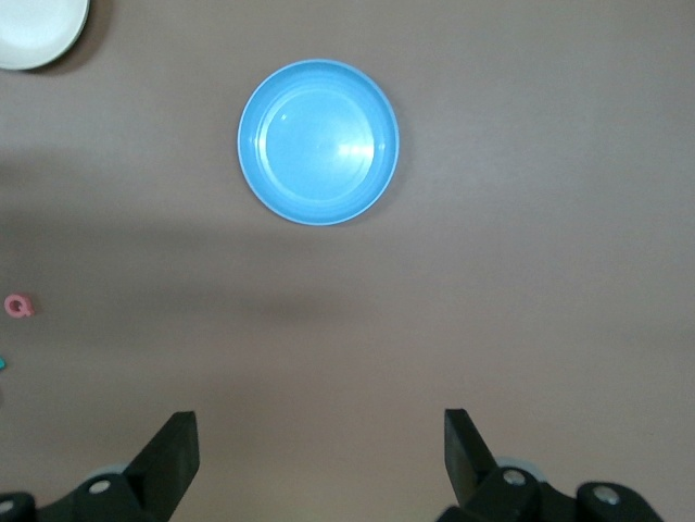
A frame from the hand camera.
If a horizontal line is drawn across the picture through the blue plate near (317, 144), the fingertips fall below it.
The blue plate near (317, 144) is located 424 mm from the end effector's fingertips.
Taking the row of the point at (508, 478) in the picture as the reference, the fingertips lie above it.
